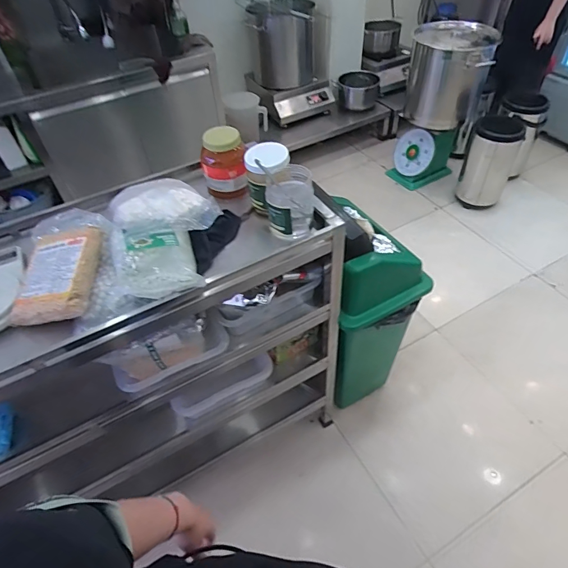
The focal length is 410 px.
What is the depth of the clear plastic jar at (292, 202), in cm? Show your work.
Edges: (289, 164), (299, 238)
True span ~ 15.1 cm
Span in pixels = sqrt((299 - 289)**2 + (238 - 164)**2) = 75 px
Distance = focal length * true span / span in pixels = 410 * 15.1 / 75 = 82.5 cm
